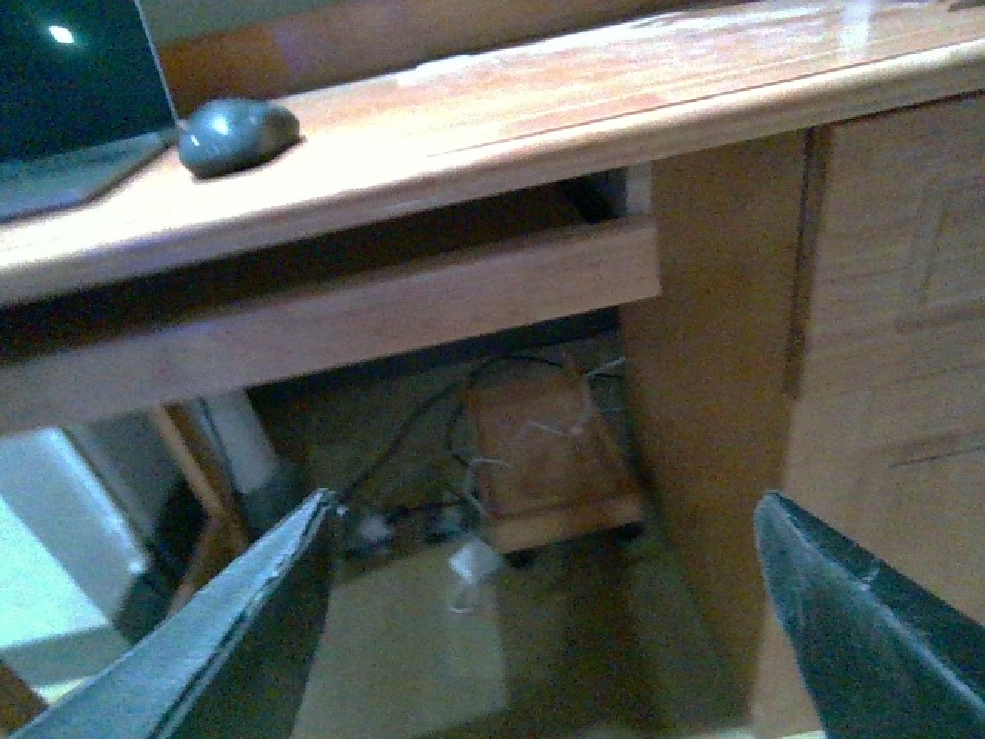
**Along the approach vector, what's the offset from the TCP to the mouse located at [237, 133]?
(A) 206 mm
(B) 318 mm
(C) 493 mm
(D) 763 mm**
(B)

**Is the mouse located at [237, 133] on the left or right of the gripper as seen in the photo?
(A) right
(B) left**
(B)

**in the cam frame, jaws up or down toward the mouse located at [237, 133]
(A) up
(B) down**
(A)

